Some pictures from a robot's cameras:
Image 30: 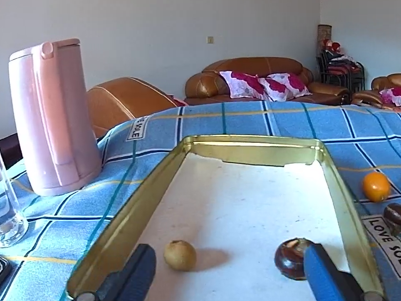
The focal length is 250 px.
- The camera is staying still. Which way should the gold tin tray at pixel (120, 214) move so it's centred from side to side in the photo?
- right
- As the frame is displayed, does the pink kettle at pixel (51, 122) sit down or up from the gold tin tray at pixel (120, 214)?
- up
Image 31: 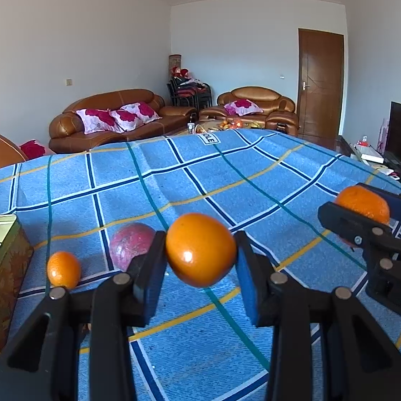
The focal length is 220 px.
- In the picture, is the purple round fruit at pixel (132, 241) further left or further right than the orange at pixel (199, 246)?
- left
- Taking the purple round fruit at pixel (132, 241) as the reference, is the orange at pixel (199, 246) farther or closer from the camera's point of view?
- closer
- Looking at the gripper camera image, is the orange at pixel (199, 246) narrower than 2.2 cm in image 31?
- no
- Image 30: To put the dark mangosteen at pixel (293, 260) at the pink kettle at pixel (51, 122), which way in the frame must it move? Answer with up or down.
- up
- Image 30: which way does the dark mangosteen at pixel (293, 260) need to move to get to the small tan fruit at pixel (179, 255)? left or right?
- left
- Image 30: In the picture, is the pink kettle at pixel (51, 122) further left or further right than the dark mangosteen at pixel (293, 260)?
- left
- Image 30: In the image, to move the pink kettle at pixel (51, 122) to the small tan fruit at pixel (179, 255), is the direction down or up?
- down
